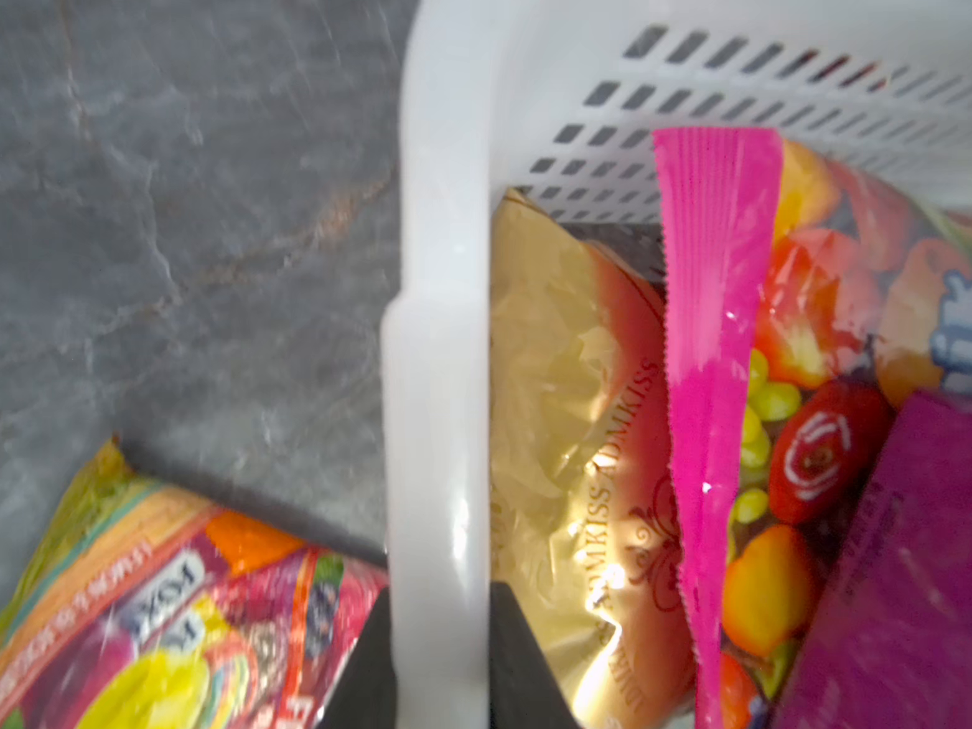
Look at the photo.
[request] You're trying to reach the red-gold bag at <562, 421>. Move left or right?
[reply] right
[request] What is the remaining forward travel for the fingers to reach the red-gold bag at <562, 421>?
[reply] ~34 mm
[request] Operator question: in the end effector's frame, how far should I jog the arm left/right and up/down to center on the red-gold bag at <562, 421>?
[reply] right by 35 mm, up by 24 mm
